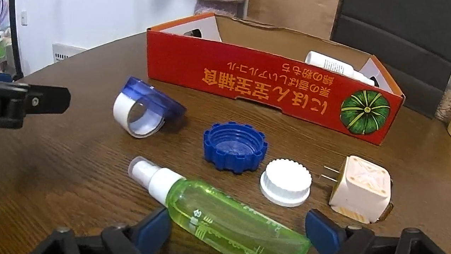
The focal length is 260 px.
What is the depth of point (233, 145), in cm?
22.7
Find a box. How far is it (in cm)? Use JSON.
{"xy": [229, 57], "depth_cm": 29.0}
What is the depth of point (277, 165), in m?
0.21
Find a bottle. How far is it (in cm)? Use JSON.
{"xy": [264, 245], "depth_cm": 11.5}
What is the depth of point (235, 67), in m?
0.30
